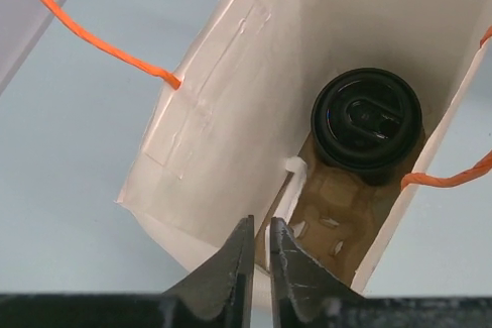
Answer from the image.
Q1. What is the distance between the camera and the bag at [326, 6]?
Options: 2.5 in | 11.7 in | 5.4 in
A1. 11.7 in

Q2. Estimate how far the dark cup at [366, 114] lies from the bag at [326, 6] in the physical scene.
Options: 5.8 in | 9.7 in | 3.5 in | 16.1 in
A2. 3.5 in

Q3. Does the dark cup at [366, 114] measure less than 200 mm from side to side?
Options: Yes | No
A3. Yes

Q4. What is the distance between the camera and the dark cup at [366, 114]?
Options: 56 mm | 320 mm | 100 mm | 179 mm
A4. 320 mm

